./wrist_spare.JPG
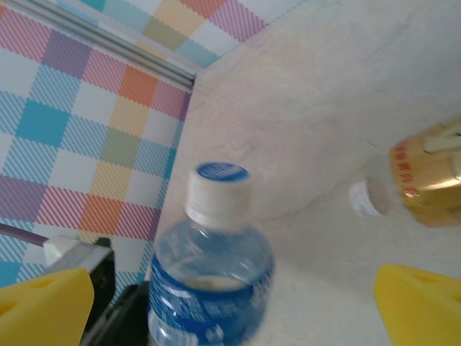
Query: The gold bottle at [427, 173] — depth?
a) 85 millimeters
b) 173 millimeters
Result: b
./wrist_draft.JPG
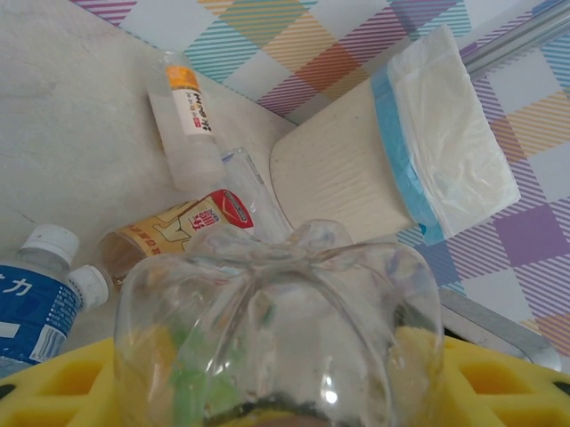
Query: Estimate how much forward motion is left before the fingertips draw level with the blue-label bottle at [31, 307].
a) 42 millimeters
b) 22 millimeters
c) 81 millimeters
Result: c
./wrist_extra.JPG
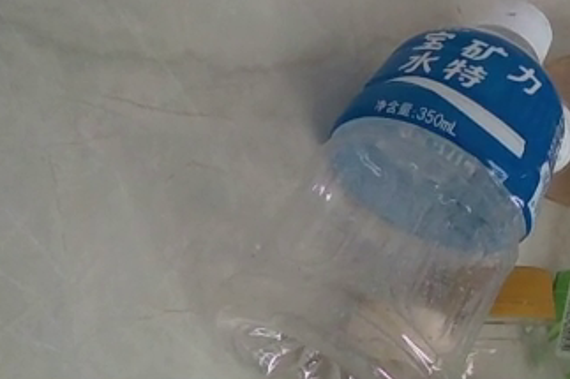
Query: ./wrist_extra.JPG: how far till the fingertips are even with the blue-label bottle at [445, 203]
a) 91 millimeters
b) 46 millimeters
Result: a
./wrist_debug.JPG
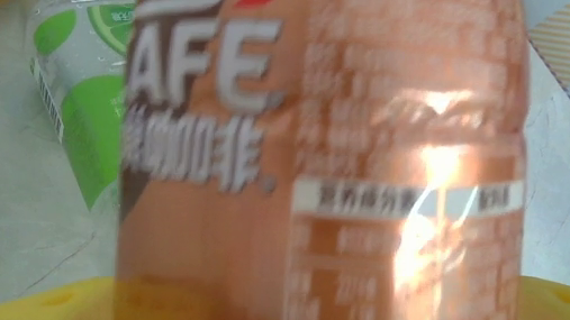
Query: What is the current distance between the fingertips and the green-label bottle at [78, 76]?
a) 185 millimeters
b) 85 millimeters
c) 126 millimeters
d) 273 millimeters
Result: c
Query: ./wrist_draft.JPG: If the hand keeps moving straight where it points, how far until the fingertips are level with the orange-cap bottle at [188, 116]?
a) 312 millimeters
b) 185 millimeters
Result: a
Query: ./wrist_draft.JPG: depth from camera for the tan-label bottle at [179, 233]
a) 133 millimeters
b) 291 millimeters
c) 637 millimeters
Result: b
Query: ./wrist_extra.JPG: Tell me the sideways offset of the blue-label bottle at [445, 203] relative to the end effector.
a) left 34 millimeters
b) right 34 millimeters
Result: b
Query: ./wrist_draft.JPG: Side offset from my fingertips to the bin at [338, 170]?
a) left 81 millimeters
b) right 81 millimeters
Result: b
